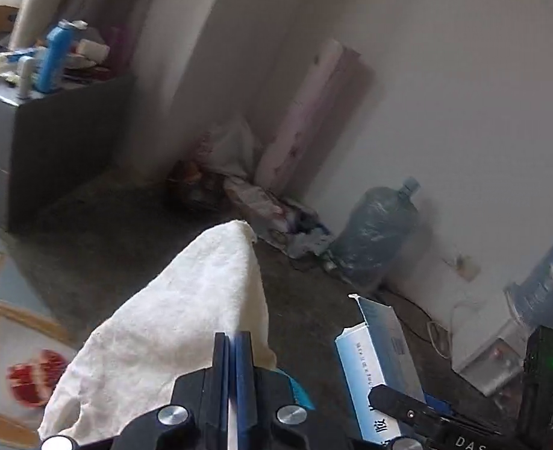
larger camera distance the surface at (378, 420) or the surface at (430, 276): The surface at (430, 276).
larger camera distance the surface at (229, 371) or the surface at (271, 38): The surface at (271, 38).
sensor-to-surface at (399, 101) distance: 1.5 m.
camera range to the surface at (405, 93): 1.5 m.
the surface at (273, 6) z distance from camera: 1.3 m.
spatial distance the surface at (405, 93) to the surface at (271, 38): 0.6 m.
